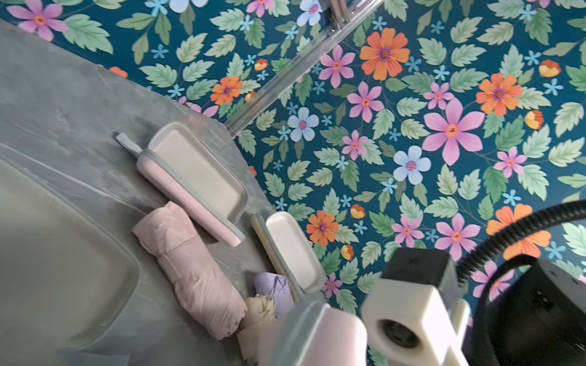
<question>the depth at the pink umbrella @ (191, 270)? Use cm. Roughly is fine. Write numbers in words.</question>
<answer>thirty-four centimetres</answer>
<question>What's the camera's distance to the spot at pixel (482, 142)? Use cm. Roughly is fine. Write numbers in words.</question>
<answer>sixty-eight centimetres</answer>
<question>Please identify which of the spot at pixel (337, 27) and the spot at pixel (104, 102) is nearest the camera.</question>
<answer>the spot at pixel (104, 102)</answer>
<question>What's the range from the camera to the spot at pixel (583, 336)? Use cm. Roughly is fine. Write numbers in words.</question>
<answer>fourteen centimetres</answer>
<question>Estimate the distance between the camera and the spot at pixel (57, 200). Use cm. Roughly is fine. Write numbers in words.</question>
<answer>twenty-seven centimetres</answer>
